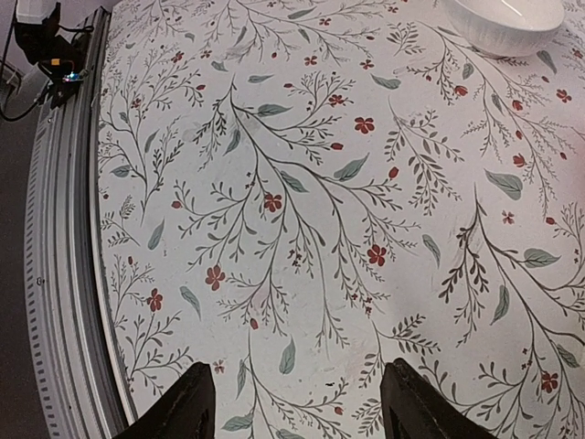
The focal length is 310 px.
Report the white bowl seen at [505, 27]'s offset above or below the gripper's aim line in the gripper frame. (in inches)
5.7 in up.
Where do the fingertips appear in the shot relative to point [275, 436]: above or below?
Above.
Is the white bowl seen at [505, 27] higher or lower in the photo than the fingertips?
Higher.
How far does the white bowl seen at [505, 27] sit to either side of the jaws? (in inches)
6.1 in right.
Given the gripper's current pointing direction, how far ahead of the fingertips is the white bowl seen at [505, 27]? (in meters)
0.144 m.
